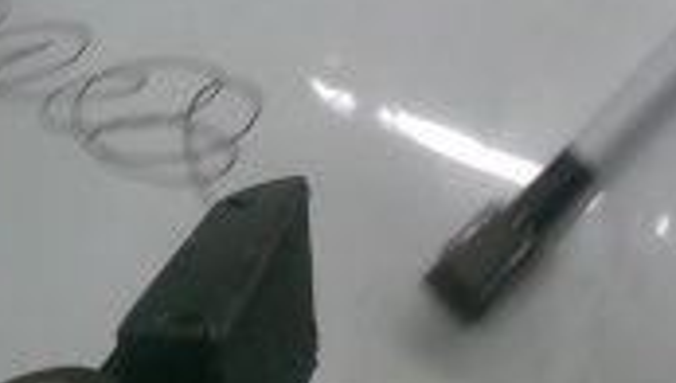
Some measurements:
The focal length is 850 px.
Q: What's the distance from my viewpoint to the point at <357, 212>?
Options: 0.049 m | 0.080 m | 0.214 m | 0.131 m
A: 0.214 m
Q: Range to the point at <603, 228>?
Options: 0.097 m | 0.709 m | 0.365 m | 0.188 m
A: 0.188 m
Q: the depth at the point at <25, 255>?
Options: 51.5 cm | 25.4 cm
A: 25.4 cm
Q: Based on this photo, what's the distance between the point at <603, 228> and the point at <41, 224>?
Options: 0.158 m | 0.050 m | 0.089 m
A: 0.158 m
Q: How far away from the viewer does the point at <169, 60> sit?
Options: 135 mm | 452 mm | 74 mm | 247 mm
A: 247 mm
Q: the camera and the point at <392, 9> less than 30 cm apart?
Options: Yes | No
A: Yes
